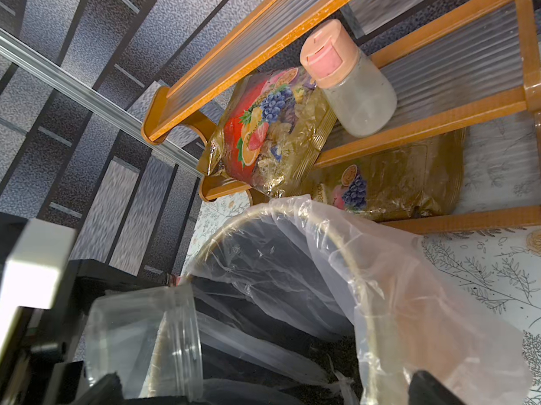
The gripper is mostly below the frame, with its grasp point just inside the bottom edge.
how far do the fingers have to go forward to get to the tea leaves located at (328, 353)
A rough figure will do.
23 cm
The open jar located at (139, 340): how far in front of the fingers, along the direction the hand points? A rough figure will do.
6 cm
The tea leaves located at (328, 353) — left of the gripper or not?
No
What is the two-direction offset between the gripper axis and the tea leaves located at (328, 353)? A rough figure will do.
Right: 9 cm, then down: 25 cm
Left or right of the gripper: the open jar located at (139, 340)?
Left
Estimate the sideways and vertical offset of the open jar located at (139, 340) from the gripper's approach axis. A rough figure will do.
Left: 7 cm, then down: 4 cm
